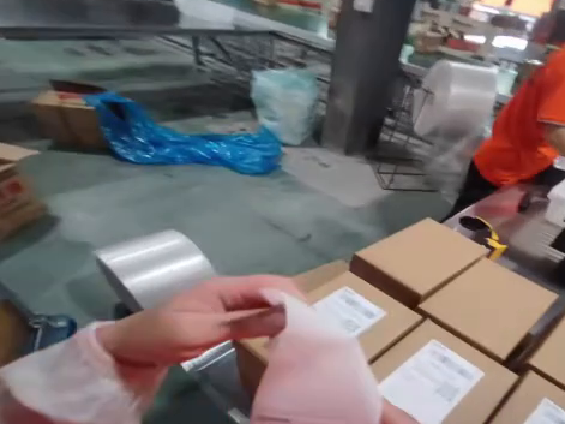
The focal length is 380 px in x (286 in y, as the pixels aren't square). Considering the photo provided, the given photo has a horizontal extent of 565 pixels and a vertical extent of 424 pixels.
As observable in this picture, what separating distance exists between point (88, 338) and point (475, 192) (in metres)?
1.522

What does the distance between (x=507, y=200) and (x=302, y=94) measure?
2.065 m

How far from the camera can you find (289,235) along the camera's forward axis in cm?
204.0

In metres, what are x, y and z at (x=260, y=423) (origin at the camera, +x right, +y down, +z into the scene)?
(-0.014, 0.178, 0.231)

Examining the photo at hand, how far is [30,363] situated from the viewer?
25.6 cm

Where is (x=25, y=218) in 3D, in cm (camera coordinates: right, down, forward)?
(-116.6, 6.2, 208.5)

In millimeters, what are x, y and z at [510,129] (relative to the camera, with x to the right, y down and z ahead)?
(743, -360, 1167)

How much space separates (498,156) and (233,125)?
2.864m

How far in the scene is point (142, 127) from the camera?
2858mm

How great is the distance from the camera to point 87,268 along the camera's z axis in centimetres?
165.4

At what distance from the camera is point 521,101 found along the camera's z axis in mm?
1131

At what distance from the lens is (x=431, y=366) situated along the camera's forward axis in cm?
39.2

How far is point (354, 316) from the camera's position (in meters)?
0.458

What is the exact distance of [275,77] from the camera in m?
2.907

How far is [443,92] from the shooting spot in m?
1.804

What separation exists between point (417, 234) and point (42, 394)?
52.4cm
